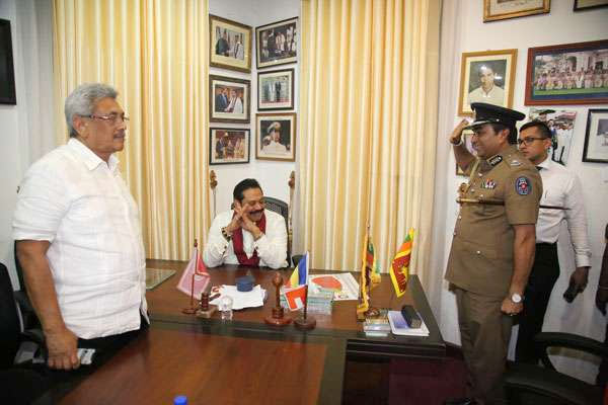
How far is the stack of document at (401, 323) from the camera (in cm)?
161.2
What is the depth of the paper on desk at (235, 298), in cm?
192.1
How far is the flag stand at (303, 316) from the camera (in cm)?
163.2
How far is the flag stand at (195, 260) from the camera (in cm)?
177.7
